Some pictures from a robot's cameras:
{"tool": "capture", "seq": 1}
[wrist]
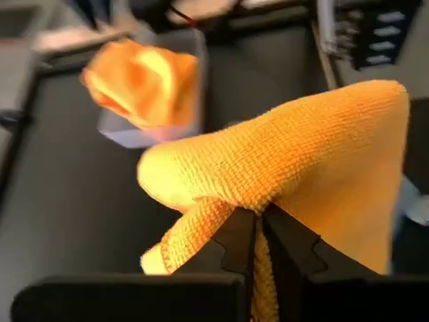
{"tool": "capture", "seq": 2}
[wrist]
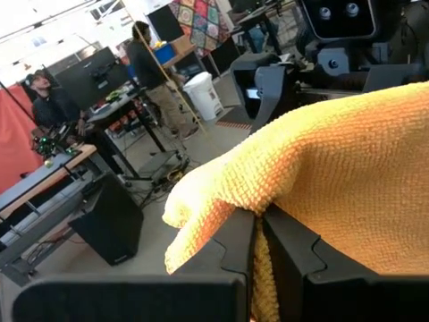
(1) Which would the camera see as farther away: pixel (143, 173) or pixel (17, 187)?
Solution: pixel (143, 173)
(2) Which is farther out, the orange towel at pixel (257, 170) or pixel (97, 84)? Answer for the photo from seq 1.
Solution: pixel (97, 84)
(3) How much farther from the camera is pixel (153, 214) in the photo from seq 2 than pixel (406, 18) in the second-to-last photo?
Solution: 233.8 centimeters
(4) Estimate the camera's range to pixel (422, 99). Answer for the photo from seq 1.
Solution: 141.6 centimeters
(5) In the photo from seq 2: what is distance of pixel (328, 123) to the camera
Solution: 10.3 centimeters
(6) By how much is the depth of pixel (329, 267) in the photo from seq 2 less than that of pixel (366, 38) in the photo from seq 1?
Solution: 63.9 centimeters
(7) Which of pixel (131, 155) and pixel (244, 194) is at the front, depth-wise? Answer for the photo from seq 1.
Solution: pixel (244, 194)
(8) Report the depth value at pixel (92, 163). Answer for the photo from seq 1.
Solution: 62.1 centimeters
